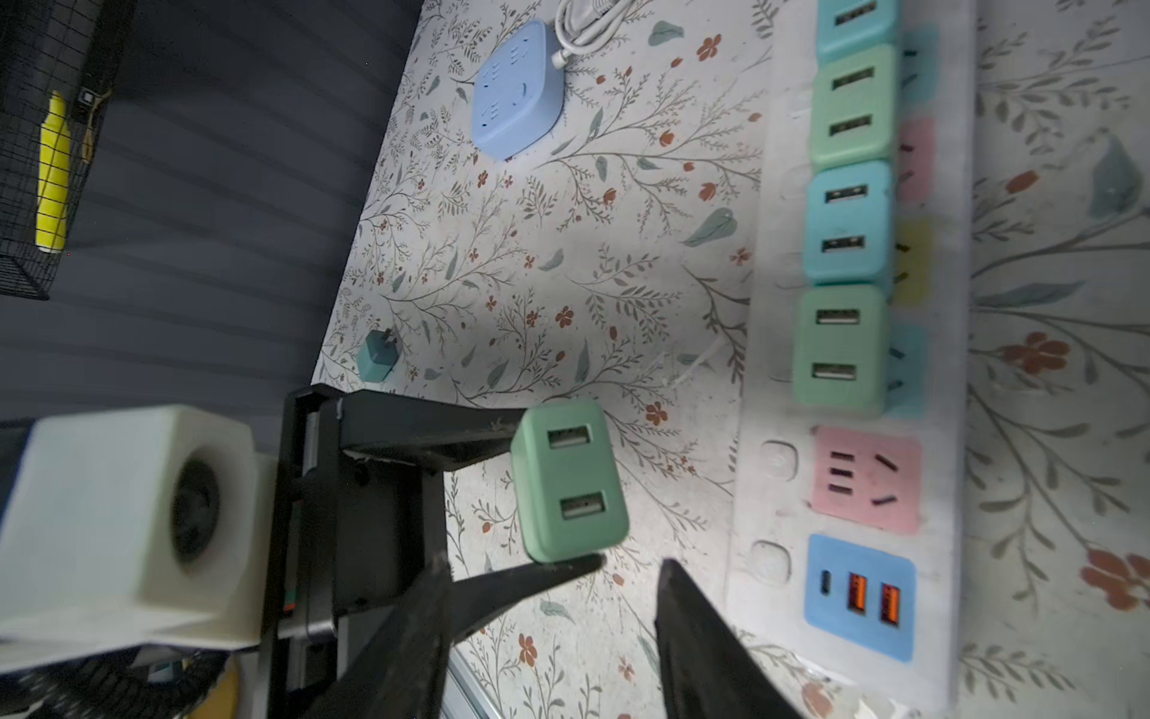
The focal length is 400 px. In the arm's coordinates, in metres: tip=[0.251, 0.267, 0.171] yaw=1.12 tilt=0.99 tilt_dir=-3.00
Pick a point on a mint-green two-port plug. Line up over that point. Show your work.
Mint-green two-port plug: at (569, 483)
Where the gripper would land: (587, 569)
Offset right in the image ≈ -0.003 m
Offset up in the image ≈ 0.020 m
Image right, in the arm's axes = (cos(yaw), sin(yaw)) = (cos(1.12), sin(1.12)) = (0.436, 0.900)
Image up, in the arm's axes = (-sin(yaw), cos(yaw)) = (-0.900, 0.436)
Move = offset right × image right + offset up × image up = -0.003 × (0.436, 0.900) + 0.020 × (-0.900, 0.436) = (-0.019, 0.006) m
Goal = tip + move = (0.251, 0.267) + (-0.019, 0.006) = (0.232, 0.273) m
Length of the move = √((-0.019)² + 0.006²) = 0.01992 m
Lined up before moving (within 0.02 m)? 0.01992 < 0.02, so yes
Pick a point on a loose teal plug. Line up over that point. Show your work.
Loose teal plug: at (376, 364)
Where the gripper would land: (587, 569)
Offset right in the image ≈ -0.373 m
Offset up in the image ≈ 0.143 m
Image right, in the arm's axes = (cos(yaw), sin(yaw)) = (cos(1.12), sin(1.12)) = (0.436, 0.900)
Image up, in the arm's axes = (-sin(yaw), cos(yaw)) = (-0.900, 0.436)
Move = offset right × image right + offset up × image up = -0.373 × (0.436, 0.900) + 0.143 × (-0.900, 0.436) = (-0.291, -0.273) m
Goal = tip + move = (0.251, 0.267) + (-0.291, -0.273) = (-0.040, -0.006) m
Length of the move = √((-0.291)² + (-0.273)²) = 0.399 m
Lined up before moving (within 0.02 m)? 0.399 ≥ 0.02, so no
